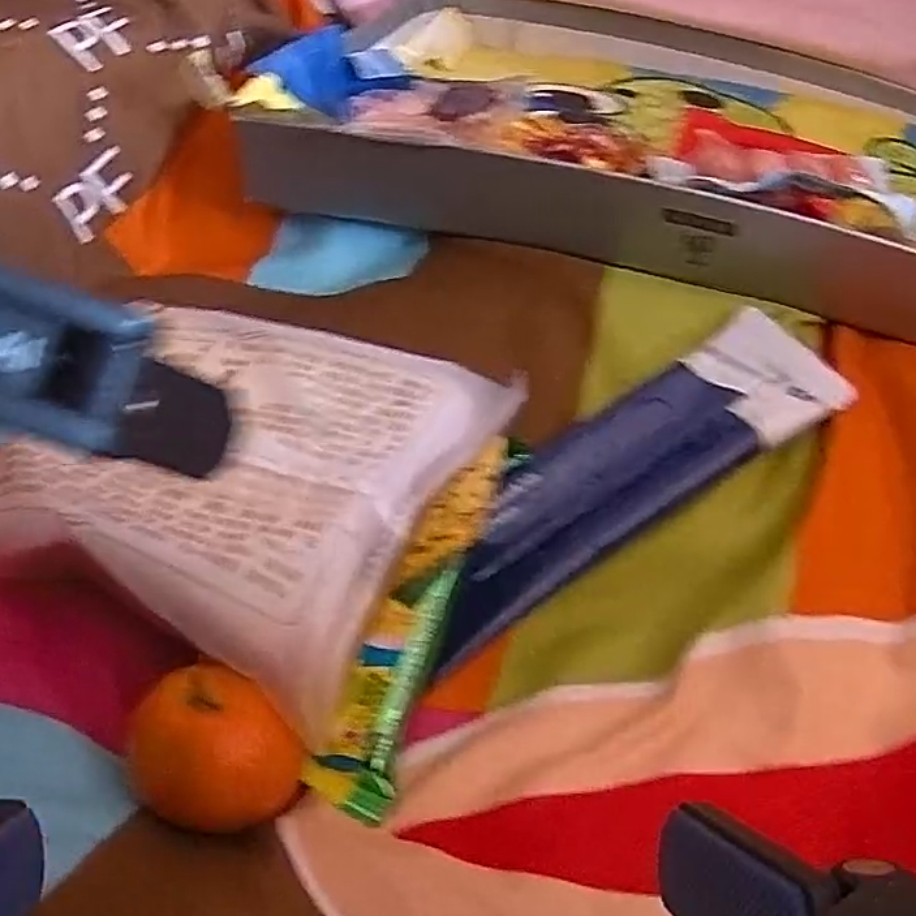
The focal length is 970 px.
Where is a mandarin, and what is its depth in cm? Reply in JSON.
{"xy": [215, 748], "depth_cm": 18.2}
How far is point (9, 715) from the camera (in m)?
0.205
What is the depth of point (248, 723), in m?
0.185
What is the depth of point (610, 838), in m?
0.193
